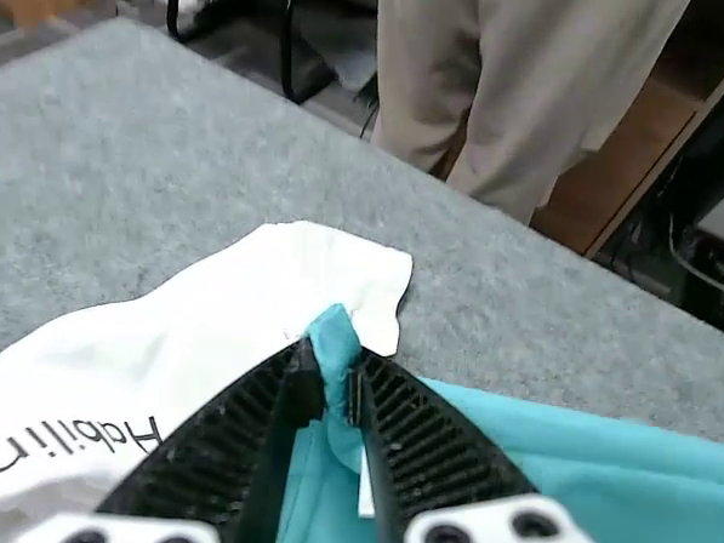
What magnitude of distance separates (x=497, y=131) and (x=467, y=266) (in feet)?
0.791

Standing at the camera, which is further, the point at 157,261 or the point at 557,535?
the point at 157,261

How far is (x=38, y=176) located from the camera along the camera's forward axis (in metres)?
0.363

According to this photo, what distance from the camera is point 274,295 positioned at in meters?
0.335

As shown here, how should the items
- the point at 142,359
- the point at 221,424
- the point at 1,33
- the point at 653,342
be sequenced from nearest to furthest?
the point at 221,424 → the point at 142,359 → the point at 653,342 → the point at 1,33

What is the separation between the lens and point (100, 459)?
0.253 metres

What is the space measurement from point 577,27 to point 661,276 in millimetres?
977

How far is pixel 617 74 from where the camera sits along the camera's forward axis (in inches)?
19.18

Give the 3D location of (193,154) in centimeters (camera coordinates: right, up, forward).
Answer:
(-12.2, 8.5, 39.8)

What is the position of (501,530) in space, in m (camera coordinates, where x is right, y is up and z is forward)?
(0.018, -0.034, 0.074)

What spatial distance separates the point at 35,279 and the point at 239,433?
273 millimetres

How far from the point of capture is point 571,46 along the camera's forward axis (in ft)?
1.516

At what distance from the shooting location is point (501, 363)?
324mm

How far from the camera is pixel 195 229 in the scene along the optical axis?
0.354 meters

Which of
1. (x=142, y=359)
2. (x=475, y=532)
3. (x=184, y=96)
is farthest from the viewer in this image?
(x=184, y=96)

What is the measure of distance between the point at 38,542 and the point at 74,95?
1.409 feet

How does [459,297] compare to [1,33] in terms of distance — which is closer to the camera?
[459,297]

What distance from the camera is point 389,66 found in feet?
1.881

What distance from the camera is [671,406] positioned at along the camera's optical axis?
0.322 metres

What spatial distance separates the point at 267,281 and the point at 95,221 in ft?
0.381

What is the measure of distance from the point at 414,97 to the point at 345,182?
8.88 inches

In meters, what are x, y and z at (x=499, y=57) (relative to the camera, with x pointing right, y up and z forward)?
(0.123, 0.192, 0.496)

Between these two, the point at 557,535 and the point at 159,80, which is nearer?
the point at 557,535
